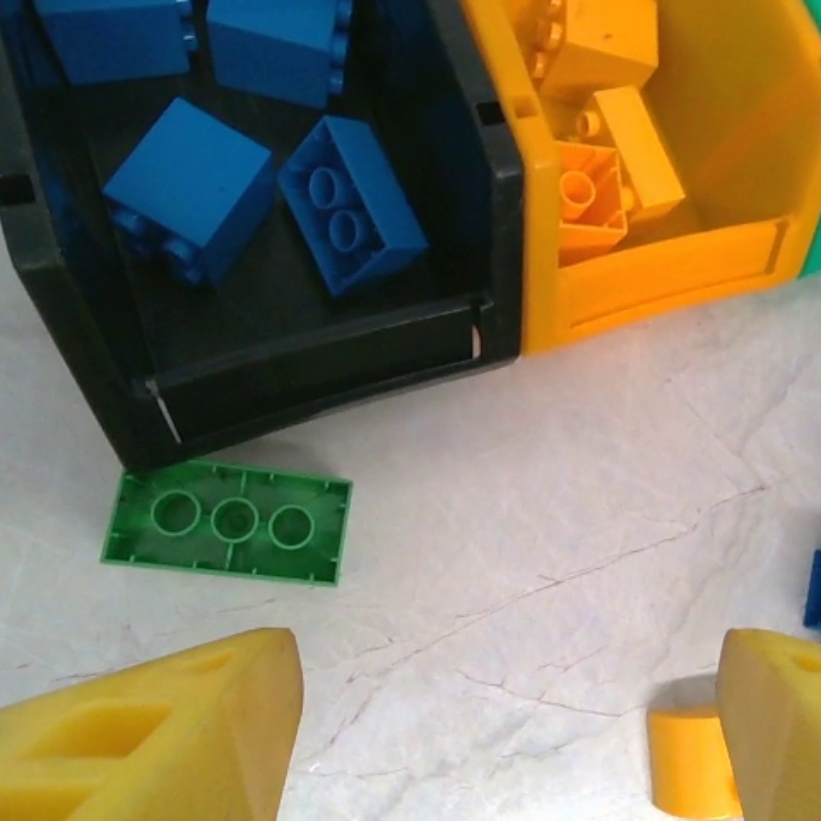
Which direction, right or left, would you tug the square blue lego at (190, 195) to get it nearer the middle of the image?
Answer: right
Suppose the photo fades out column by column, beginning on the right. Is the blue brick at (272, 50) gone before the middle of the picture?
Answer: no
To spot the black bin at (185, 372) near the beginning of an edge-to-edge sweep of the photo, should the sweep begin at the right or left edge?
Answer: left
